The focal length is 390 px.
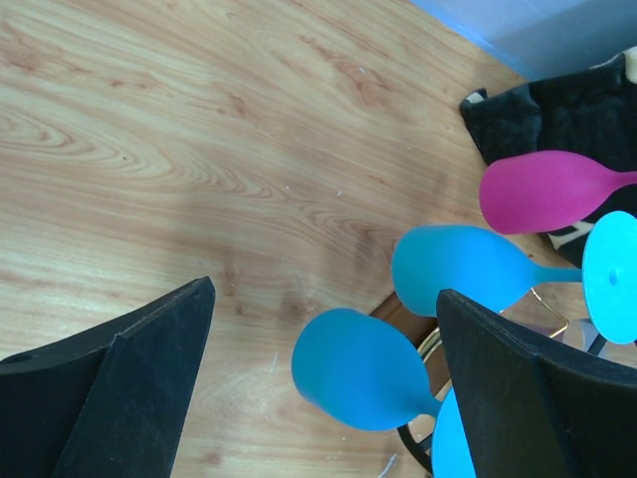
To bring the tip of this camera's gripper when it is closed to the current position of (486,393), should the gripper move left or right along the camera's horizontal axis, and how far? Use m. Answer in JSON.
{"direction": "right", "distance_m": 0.043}

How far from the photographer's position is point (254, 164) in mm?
410

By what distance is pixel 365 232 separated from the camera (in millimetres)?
467

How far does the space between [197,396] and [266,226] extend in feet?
0.59

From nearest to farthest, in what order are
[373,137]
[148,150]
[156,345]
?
[156,345] → [148,150] → [373,137]

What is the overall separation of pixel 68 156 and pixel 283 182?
0.652ft

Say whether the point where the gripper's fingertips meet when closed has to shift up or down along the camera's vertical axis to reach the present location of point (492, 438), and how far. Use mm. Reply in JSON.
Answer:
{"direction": "down", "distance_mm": 31}

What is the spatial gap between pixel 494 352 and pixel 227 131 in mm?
362

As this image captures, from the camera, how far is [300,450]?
409mm

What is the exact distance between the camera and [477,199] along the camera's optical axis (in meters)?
0.56

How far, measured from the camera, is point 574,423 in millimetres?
66

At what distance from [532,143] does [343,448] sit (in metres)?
0.44

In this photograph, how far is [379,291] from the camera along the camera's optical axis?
1.541 feet

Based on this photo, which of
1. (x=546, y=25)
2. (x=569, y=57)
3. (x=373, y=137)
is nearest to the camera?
(x=373, y=137)

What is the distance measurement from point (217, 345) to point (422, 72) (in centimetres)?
43.5

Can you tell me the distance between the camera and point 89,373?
73mm

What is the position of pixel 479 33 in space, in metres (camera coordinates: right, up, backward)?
(0.229, 0.310, -0.570)

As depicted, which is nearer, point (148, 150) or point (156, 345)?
point (156, 345)

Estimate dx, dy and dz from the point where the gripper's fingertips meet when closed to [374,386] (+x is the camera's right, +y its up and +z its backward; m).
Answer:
(0.034, -0.076, -0.105)

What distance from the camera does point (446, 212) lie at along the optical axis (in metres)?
0.53

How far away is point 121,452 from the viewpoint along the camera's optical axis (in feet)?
0.28

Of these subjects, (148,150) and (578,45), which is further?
(578,45)

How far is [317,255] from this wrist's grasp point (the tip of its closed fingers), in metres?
0.29

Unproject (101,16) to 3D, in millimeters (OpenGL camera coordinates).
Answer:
(-205, 207, -352)

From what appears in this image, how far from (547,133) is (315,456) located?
48.2 centimetres

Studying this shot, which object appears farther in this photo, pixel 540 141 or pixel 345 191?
pixel 540 141

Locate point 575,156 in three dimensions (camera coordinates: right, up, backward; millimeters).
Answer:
(224, 76, -343)
